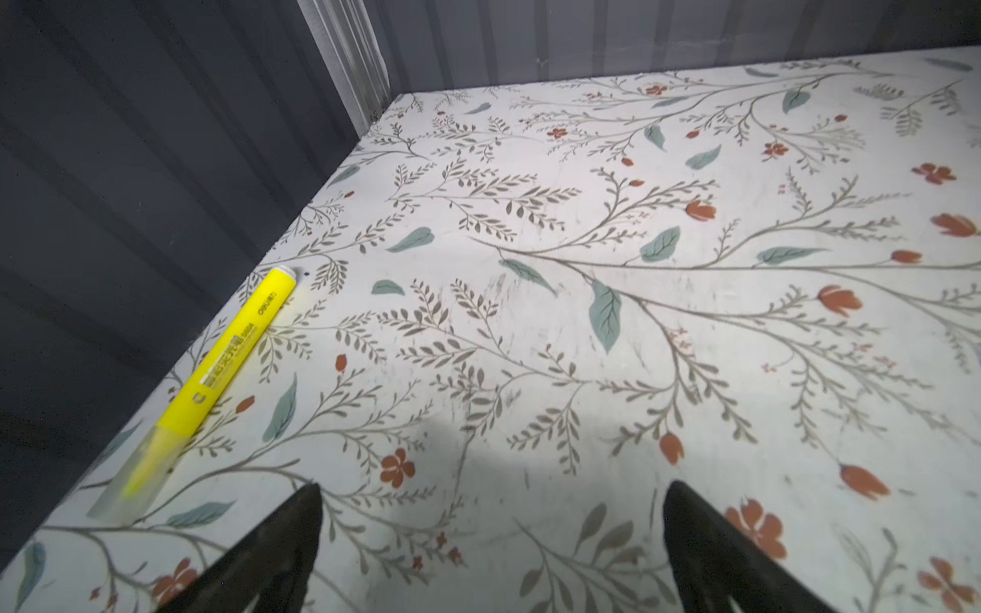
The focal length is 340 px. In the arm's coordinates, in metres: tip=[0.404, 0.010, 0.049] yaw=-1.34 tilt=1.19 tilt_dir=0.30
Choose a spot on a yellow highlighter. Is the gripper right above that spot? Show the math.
Yellow highlighter: pixel (127, 496)
Where the gripper would land: (507, 528)
Gap right in the image: about -0.165 m
Gap up in the image: about 0.015 m
Image right, in the arm's axes = (cos(yaw), sin(yaw)) = (cos(-1.34), sin(-1.34)) = (0.229, -0.973)
Image up, in the arm's axes = (-sin(yaw), cos(yaw)) = (0.973, 0.229)
Move = gap right * image right + gap up * image up = -0.165 * (0.229, -0.973) + 0.015 * (0.973, 0.229) = (-0.023, 0.164) m
Target = tip + move = (0.404, 0.010) + (-0.023, 0.164) = (0.381, 0.174) m
Distance to move = sqrt((-0.023)^2 + 0.164^2) = 0.166 m
Lined up (within 0.02 m)? 0.166 >= 0.02, so no
